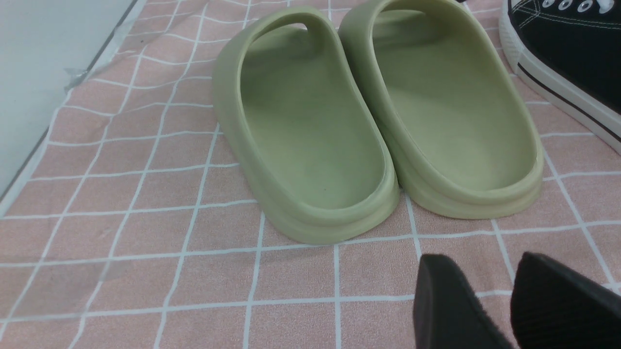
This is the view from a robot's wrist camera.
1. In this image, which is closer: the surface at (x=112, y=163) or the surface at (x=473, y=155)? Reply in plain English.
The surface at (x=473, y=155) is nearer the lens.
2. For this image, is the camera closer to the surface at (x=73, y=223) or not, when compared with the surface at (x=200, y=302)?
No
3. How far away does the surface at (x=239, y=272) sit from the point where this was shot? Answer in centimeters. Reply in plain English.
About 26.4 cm.
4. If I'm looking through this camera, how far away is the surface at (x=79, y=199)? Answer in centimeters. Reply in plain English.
Roughly 32.7 cm.
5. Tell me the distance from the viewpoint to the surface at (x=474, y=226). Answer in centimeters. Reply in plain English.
About 26.4 cm.
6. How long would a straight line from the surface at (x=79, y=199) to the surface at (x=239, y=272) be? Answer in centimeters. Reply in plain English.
Approximately 15.0 cm.
